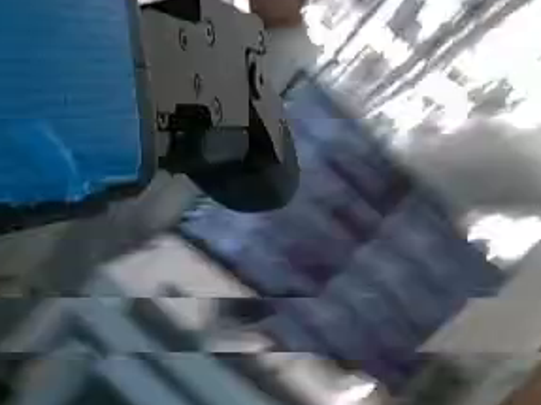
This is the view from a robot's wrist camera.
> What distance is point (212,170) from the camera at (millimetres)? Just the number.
134
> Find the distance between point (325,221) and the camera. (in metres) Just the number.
1.146
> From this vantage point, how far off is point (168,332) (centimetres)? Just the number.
104.9
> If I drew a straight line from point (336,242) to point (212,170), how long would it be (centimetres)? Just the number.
102.1
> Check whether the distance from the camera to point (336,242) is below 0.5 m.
No.
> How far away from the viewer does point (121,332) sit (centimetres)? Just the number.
104.7
